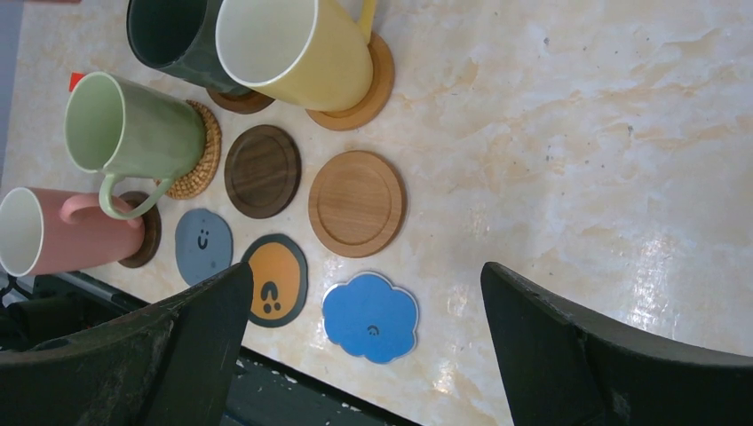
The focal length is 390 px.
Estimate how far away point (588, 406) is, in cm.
7.6
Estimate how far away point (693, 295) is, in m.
0.23
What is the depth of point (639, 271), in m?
0.24
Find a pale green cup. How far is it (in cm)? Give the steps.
Location: (134, 129)
Edges: (86, 171), (167, 95)
Apparent size = √((167 - 86)² + (171 - 95)²) = 111 px
True size ≈ 9.7 cm
Depth = focal length · true size / apparent size = 390 · 9.7 / 111 = 34.1 cm
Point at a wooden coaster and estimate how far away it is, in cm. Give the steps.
Location: (356, 199)
Edges: (324, 245), (389, 164)
Apparent size = √((389 - 324)² + (245 - 164)²) = 104 px
True size ≈ 9.0 cm
Depth = focal length · true size / apparent size = 390 · 9.0 / 104 = 33.8 cm
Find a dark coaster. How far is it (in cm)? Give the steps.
Location: (262, 163)
Edges: (262, 125), (262, 217)
Apparent size = 217 - 125 = 92 px
True size ≈ 8.8 cm
Depth = focal length · true size / apparent size = 390 · 8.8 / 92 = 37.3 cm
